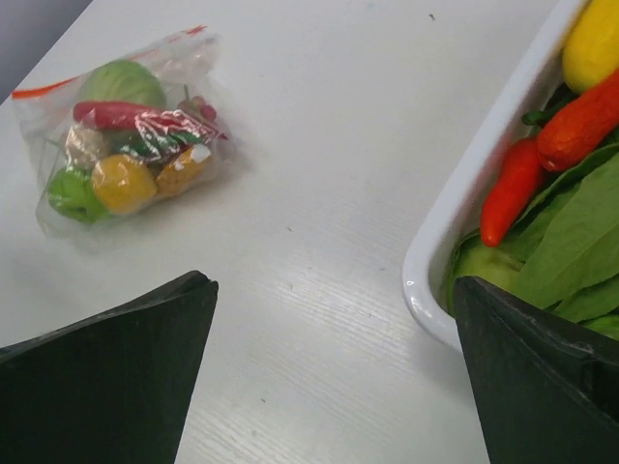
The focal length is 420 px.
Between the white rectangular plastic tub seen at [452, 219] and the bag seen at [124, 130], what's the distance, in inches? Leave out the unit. 14
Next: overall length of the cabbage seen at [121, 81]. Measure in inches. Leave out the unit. 3
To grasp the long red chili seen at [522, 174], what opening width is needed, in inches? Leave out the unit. 1
